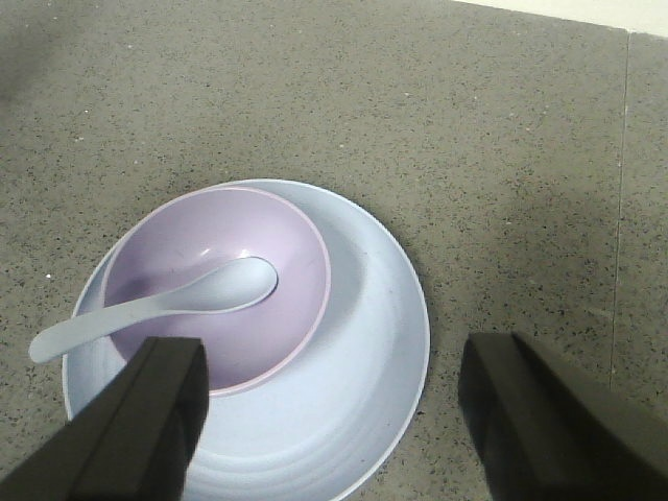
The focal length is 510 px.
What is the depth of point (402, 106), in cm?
45.5
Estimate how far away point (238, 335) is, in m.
0.339
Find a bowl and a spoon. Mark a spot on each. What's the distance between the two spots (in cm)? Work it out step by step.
Bowl: pixel (205, 229), depth: about 35.2 cm
Spoon: pixel (244, 281), depth: about 35.5 cm
Offset in the image plane: about 4.5 cm
Depth offset = 35.5 - 35.2 = 0.3 cm
Straight-line distance = sqrt(offset in the image plane^2 + depth offset^2) = sqrt(4.5^2 + 0.3^2) = 4.5 cm
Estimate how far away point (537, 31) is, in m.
0.503
